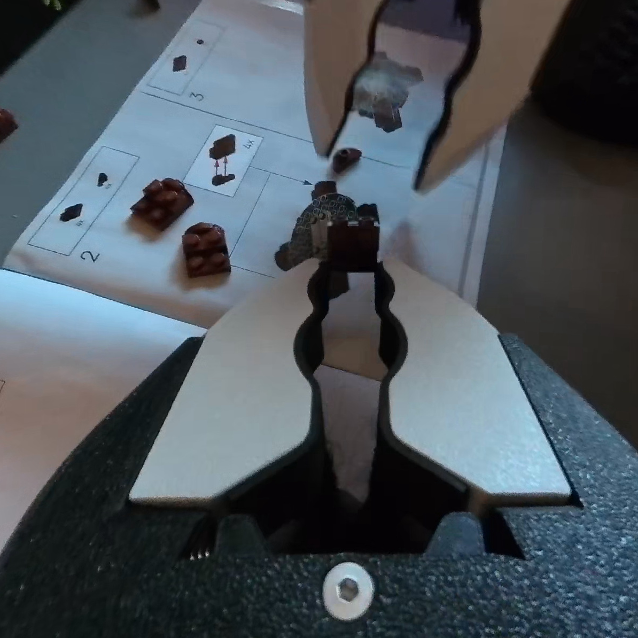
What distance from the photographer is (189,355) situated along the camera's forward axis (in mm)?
93

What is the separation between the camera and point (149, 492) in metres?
0.068

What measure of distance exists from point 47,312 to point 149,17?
0.173m

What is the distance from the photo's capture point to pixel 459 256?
0.178 metres

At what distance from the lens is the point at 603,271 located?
176 mm

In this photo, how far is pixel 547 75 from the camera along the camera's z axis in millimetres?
132

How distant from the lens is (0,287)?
0.161 meters

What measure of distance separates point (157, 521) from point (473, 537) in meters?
0.044

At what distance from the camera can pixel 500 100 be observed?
5.50 inches

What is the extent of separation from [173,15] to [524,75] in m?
0.193

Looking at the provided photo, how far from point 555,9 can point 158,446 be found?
0.523 ft

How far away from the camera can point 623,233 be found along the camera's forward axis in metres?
0.184

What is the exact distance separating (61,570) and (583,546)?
6.8 centimetres

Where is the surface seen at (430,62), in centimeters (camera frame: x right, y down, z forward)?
(6.2, -14.1, 22.2)

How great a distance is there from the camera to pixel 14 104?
20.1 cm

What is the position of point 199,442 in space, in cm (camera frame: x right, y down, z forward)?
(-1.9, 2.0, 7.5)

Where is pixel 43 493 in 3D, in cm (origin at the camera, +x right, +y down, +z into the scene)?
(-4.1, 2.6, 7.0)
